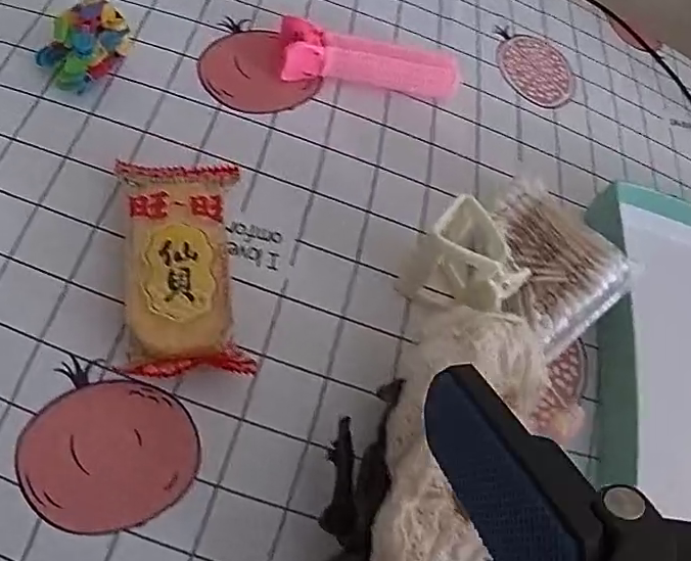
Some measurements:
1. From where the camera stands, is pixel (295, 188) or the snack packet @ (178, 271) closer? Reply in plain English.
Between pixel (295, 188) and the snack packet @ (178, 271), the one that comes first in depth is the snack packet @ (178, 271).
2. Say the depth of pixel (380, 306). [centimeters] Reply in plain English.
The distance between the lens and pixel (380, 306) is 29.2 centimetres.
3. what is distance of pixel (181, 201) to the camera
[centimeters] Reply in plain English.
Pixel (181, 201) has a depth from the camera of 25.3 centimetres.
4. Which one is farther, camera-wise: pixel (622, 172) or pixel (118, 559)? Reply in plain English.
In this photo, of pixel (622, 172) and pixel (118, 559), the more distant one is pixel (622, 172).
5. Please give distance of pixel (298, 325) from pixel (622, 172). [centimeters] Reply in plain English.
Taking depth into account, pixel (298, 325) and pixel (622, 172) are 25.5 centimetres apart.
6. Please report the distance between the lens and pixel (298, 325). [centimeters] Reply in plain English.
As far as I can tell, pixel (298, 325) is 27.5 centimetres from the camera.
